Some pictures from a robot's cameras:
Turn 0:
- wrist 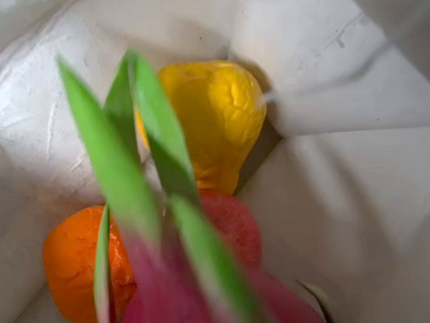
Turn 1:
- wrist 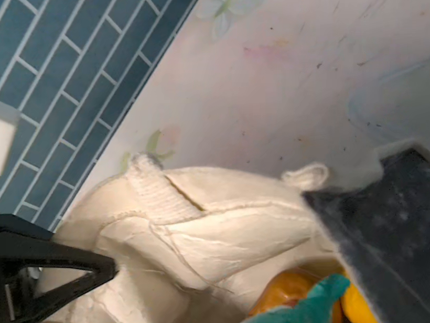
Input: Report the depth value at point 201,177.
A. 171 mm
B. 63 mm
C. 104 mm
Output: A. 171 mm
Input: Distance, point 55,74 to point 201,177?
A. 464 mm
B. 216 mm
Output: A. 464 mm
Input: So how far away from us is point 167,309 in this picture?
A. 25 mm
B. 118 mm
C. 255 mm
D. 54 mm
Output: C. 255 mm
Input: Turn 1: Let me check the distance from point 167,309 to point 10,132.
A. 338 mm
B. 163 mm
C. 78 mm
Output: B. 163 mm
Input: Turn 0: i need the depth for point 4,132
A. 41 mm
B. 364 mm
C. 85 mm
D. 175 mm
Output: D. 175 mm
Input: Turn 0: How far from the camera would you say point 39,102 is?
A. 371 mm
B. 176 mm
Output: B. 176 mm
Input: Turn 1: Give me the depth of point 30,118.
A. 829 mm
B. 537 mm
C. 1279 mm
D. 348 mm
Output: B. 537 mm
